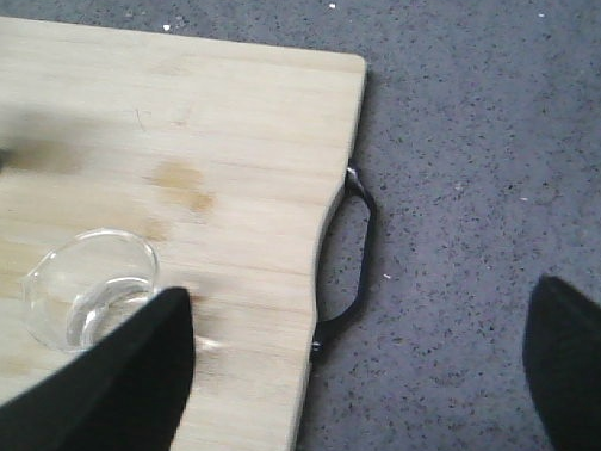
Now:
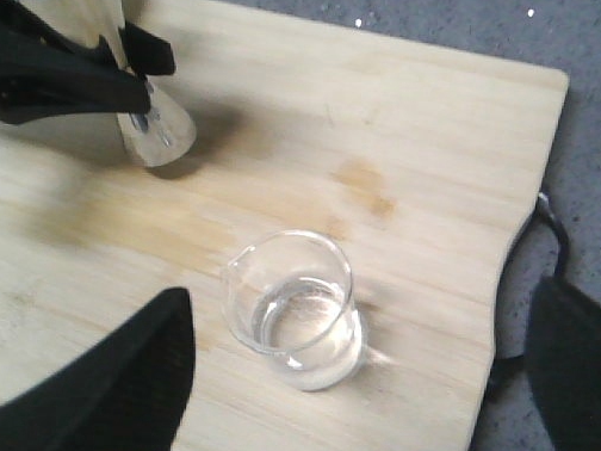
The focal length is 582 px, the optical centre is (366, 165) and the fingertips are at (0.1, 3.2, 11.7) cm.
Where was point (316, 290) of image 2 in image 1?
[138, 291]
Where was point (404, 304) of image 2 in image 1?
[229, 290]
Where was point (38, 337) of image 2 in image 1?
out of view
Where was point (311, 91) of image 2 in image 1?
[119, 99]
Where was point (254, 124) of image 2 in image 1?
[58, 139]
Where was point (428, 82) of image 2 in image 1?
[238, 78]
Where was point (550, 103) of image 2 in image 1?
[352, 85]
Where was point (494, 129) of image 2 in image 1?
[303, 115]
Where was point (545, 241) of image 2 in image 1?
[359, 211]
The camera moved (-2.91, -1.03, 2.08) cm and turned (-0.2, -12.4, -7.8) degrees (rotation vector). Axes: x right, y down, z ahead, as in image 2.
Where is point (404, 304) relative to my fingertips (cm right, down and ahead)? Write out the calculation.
Match in image 1: (229, 290)
Lens distortion: small
With the camera's turn undone = (229, 290) rotated by (0.2, 12.4, 7.8) degrees = (342, 274)
Shift in x = 342 − 404 = -62 px
Pixels from centre = 342 − 366 = -24 px
Depth = (focal length × move right − pixels from centre × move ahead) ÷ shift = (582 × (-2.91) − (-24) × 2.08) ÷ (-62) = (-1693.62 − (-49.92)) ÷ (-62) = -1643.7 ÷ (-62) = 26.5 cm
Right of the camera = (x − centre x) × depth ÷ focal length = (404 − 366) × 26.5 ÷ 582 = 1.7 cm
Down from the camera = (y − centre y) × depth ÷ focal length = (304 − 165) × 26.5 ÷ 582 = 6.3 cm
Offset = (right, down, depth) − fingertips = (1.7, 6.3, 26.5) − (0.1, 3.2, 11.7) = (1.6, 3.1, 14.8) cm
Between the fingers? no
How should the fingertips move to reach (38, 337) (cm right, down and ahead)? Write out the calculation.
Match in image 1: out of view, so can't triangulate
Depth ≈ 27.8 cm
Right of the camera ≈ -15.4 cm
Down from the camera ≈ 8.1 cm
Offset = (right, down, depth) − fingertips = (-15.4, 8.1, 27.8) − (0.1, 3.2, 11.7) = (-15.5, 4.9, 16.1) cm
Between the fingers? no
